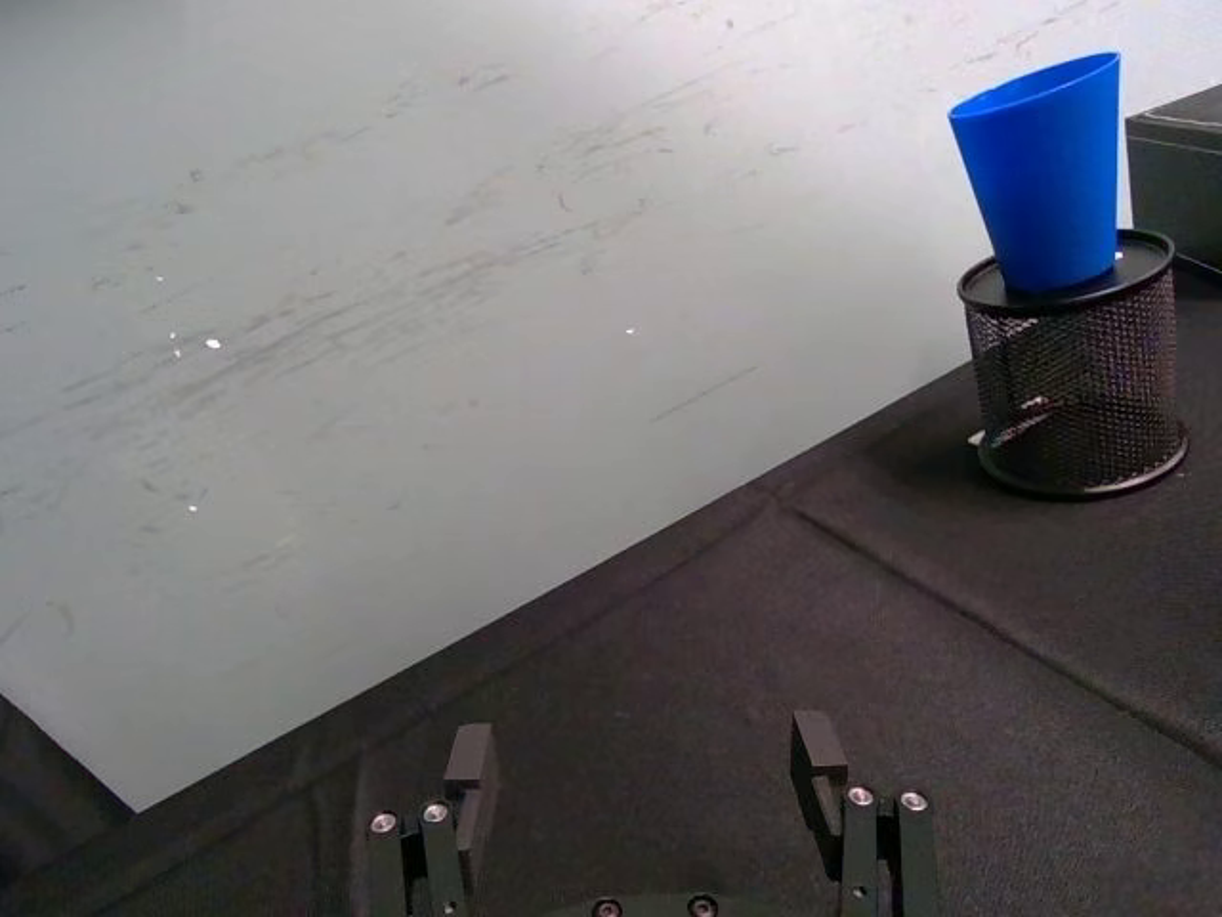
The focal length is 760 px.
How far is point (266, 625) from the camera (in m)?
0.693
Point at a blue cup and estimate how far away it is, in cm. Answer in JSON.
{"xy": [1037, 138], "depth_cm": 29.4}
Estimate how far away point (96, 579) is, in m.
0.636
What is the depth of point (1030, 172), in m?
0.303
